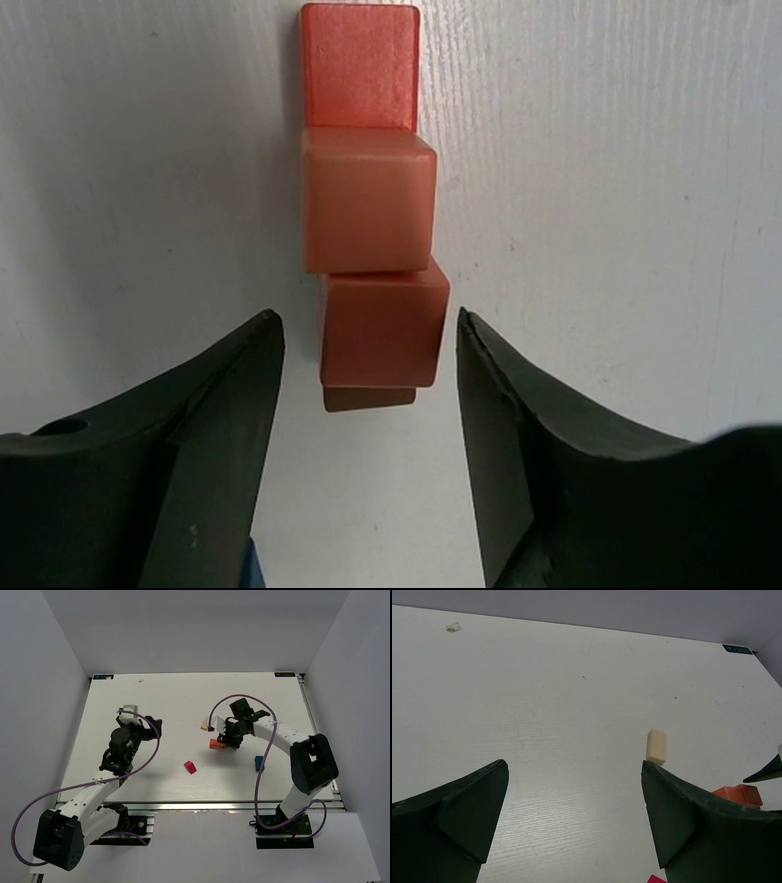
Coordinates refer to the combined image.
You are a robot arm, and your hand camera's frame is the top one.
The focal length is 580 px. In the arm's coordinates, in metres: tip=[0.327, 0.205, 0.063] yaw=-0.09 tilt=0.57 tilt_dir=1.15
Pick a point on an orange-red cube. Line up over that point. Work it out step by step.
Orange-red cube: at (384, 324)
Where the gripper would land: (369, 323)
Error right in the image ~ 0.003 m
Error up in the image ~ 0.003 m
Image right, in the arm's axes = (cos(yaw), sin(yaw)) = (cos(-0.09), sin(-0.09)) = (0.996, -0.090)
Image up, in the arm's axes = (-sin(yaw), cos(yaw)) = (0.090, 0.996)
Move = error right * image right + error up * image up = 0.003 * (0.996, -0.090) + 0.003 * (0.090, 0.996) = (0.003, 0.003) m
Goal = tip + move = (0.327, 0.205) + (0.003, 0.003) = (0.330, 0.208) m
Distance to move = sqrt(0.003**2 + 0.003**2) = 0.004 m
Already lined up (within 0.02 m)? 0.004 < 0.02, so yes
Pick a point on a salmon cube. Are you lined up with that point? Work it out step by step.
Salmon cube: at (367, 199)
Where the gripper would land: (369, 323)
Error right in the image ~ -0.001 m
Error up in the image ~ 0.035 m
Image right, in the arm's axes = (cos(yaw), sin(yaw)) = (cos(-0.09), sin(-0.09)) = (0.996, -0.090)
Image up, in the arm's axes = (-sin(yaw), cos(yaw)) = (0.090, 0.996)
Move = error right * image right + error up * image up = -0.001 * (0.996, -0.090) + 0.035 * (0.090, 0.996) = (0.002, 0.035) m
Goal = tip + move = (0.327, 0.205) + (0.002, 0.035) = (0.329, 0.240) m
Distance to move = sqrt(0.002**2 + 0.035**2) = 0.035 m
Lined up (within 0.02 m)? 0.035 >= 0.02, so no
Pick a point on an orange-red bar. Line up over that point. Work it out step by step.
Orange-red bar: at (361, 44)
Where the gripper would land: (369, 323)
Error right in the image ~ 0.002 m
Error up in the image ~ 0.067 m
Image right, in the arm's axes = (cos(yaw), sin(yaw)) = (cos(-0.09), sin(-0.09)) = (0.996, -0.090)
Image up, in the arm's axes = (-sin(yaw), cos(yaw)) = (0.090, 0.996)
Move = error right * image right + error up * image up = 0.002 * (0.996, -0.090) + 0.067 * (0.090, 0.996) = (0.008, 0.067) m
Goal = tip + move = (0.327, 0.205) + (0.008, 0.067) = (0.335, 0.272) m
Distance to move = sqrt(0.008**2 + 0.067**2) = 0.067 m
Already lined up (within 0.02 m)? 0.067 >= 0.02, so no
